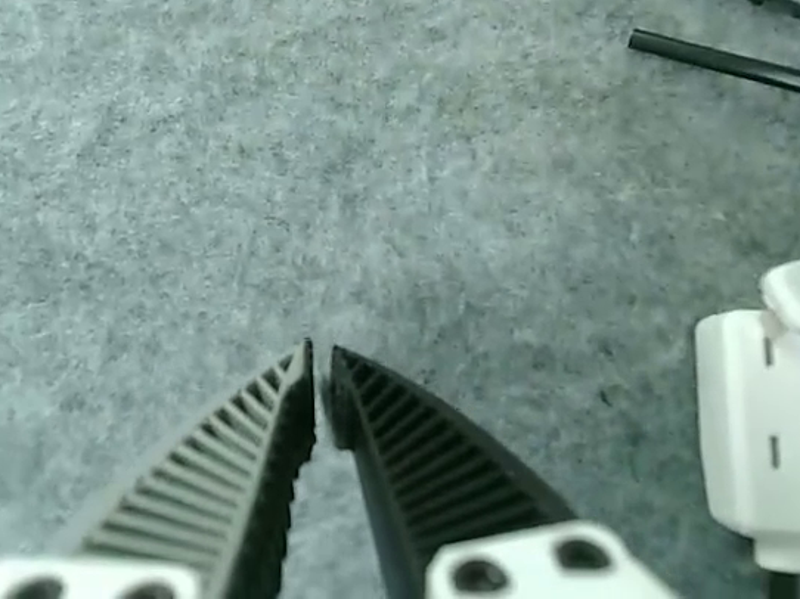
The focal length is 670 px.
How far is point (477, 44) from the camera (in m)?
0.196
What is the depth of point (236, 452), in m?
0.092
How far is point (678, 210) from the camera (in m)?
0.180
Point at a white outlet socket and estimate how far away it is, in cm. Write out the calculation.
Position in the image: (784, 444)
Edges: (775, 328), (775, 570)
Apparent size = 570 - 328 = 242 px
Real size ≈ 5.5 cm
Distance = focal length × real size / apparent size = 670 × 5.5 / 242 = 15.2 cm
